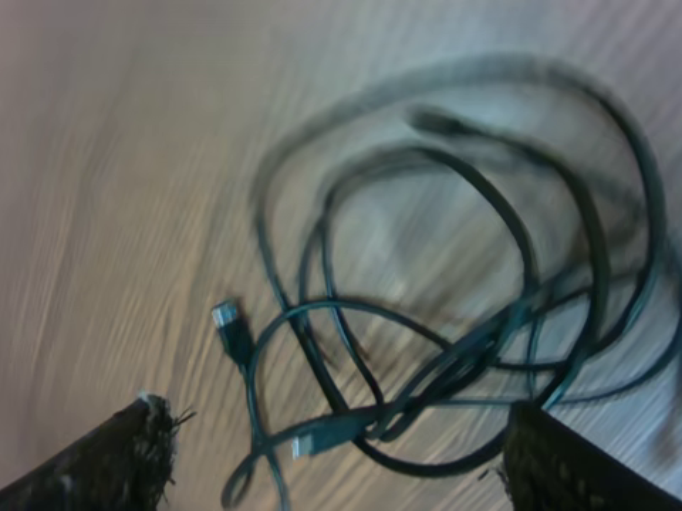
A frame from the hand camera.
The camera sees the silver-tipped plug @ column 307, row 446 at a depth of 29 cm.
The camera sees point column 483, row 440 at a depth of 25 cm.
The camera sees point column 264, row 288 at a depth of 28 cm.
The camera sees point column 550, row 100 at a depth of 21 cm.
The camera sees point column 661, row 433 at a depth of 22 cm.
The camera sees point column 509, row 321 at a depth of 23 cm.
